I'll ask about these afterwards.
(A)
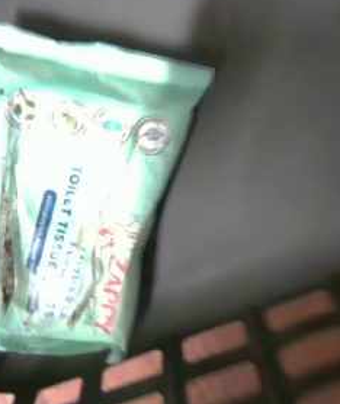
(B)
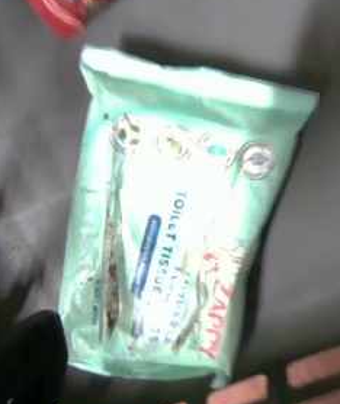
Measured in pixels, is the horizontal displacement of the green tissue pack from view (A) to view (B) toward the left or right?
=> Right
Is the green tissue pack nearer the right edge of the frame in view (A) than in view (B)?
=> No
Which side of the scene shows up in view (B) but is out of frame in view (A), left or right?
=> Left
